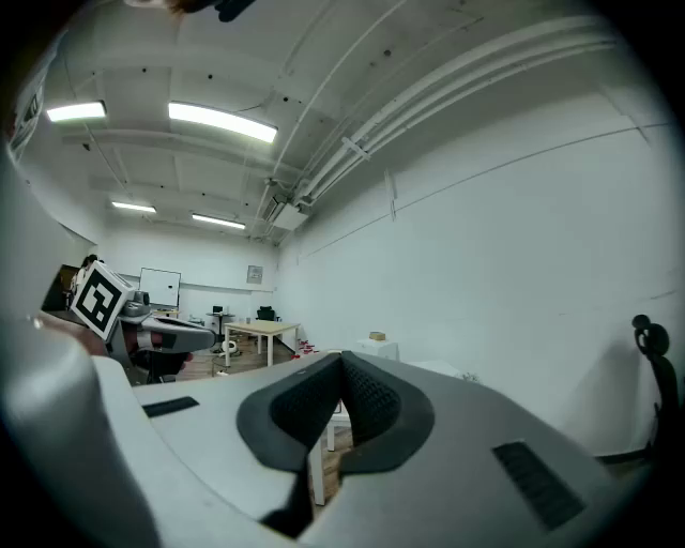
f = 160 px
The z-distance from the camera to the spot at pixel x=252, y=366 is 2.41 m.
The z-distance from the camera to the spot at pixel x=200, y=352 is 2.53 m.
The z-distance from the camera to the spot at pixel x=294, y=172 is 2.69 m.
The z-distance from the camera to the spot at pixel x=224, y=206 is 3.40 m.
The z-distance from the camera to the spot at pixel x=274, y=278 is 5.18 m.
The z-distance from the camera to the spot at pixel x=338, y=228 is 2.50 m.
